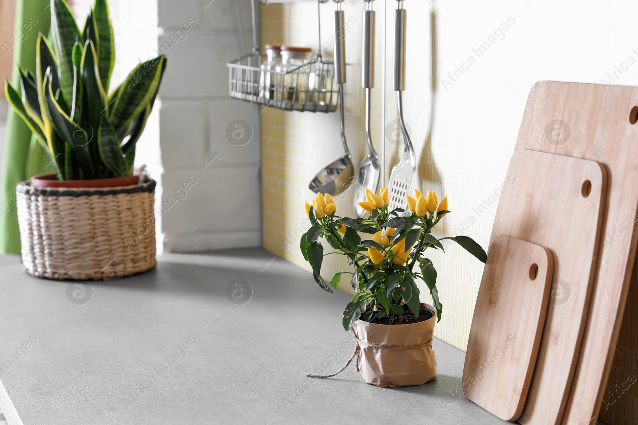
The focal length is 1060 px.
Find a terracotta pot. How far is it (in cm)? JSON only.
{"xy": [89, 183], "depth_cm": 179.4}
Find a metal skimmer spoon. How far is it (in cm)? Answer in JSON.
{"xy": [367, 82], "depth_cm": 158.5}
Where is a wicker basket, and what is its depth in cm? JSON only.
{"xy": [87, 230], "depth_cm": 178.9}
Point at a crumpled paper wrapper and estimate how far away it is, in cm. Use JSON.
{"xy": [397, 352], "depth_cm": 136.2}
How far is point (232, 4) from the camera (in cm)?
199.7
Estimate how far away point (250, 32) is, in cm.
202.0
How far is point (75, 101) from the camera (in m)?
1.778
